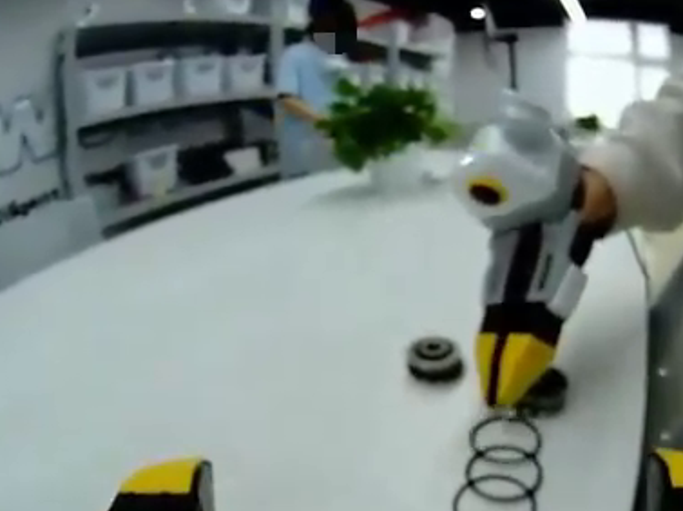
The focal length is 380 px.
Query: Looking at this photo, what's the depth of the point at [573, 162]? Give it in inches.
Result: Roughly 8.6 in.
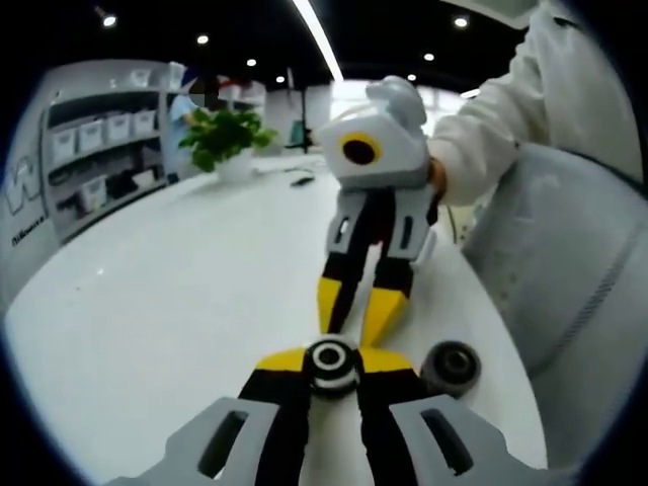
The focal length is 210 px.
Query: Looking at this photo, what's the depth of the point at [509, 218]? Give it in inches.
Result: Roughly 8.0 in.
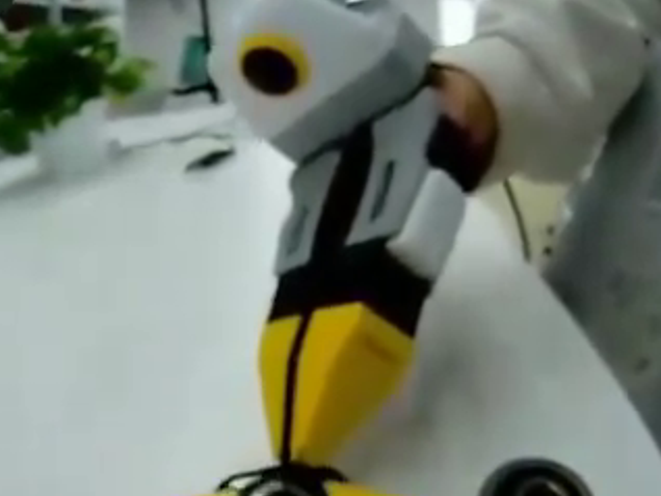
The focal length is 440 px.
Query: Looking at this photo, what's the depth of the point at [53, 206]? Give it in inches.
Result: Roughly 19.7 in.
